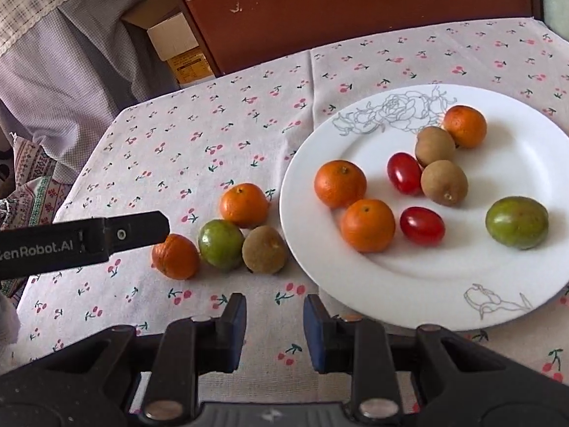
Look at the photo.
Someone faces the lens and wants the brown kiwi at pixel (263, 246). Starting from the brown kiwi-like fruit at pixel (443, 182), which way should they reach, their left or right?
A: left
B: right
B
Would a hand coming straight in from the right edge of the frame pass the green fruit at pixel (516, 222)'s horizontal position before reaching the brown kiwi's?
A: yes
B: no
A
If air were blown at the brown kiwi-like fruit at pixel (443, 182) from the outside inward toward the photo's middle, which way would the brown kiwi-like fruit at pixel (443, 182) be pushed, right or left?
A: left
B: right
A
